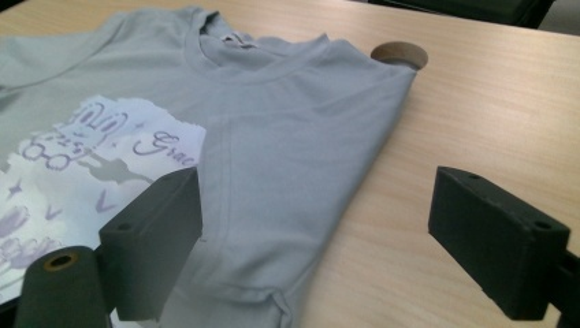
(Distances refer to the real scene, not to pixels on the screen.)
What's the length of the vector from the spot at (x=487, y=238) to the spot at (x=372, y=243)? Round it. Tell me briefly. It comes to 10 cm.
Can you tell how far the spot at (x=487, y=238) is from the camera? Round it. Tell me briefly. That's 7 cm.
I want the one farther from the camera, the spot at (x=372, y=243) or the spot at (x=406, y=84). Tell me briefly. the spot at (x=406, y=84)
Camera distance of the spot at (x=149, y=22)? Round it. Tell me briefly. I'd say 34 cm.
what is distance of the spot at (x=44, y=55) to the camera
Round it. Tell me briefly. Roughly 33 cm from the viewpoint.
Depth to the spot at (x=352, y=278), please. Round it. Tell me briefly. Around 16 cm.
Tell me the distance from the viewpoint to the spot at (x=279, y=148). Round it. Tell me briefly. Looks like 21 cm.
